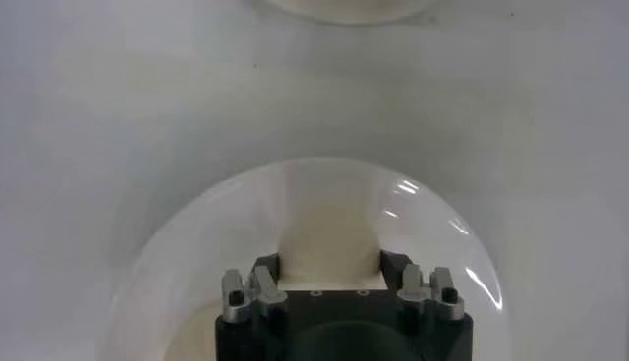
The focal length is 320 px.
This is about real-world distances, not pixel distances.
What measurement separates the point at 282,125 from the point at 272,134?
0.01 meters

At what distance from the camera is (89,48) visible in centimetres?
24.0

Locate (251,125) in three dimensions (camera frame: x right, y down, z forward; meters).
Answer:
(-0.052, -0.049, 0.256)

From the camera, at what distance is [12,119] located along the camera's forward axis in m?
0.23

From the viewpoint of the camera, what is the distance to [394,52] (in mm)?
271

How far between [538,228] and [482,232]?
5.6cm

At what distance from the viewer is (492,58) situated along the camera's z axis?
28.4 centimetres

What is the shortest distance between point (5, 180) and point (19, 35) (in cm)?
10.6

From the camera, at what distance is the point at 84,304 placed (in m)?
0.24

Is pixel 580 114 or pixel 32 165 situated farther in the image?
pixel 580 114

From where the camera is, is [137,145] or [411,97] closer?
[137,145]

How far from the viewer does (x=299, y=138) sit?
0.26m

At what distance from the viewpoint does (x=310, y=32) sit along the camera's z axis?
0.856ft

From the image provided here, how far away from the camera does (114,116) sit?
0.796ft

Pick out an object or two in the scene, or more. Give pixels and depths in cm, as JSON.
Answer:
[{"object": "plate", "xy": [198, 230], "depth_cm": 23.3}]

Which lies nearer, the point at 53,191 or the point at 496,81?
the point at 53,191

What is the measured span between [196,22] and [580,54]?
1.116 ft

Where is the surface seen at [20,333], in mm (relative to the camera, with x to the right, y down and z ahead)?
(-217, 107, 235)
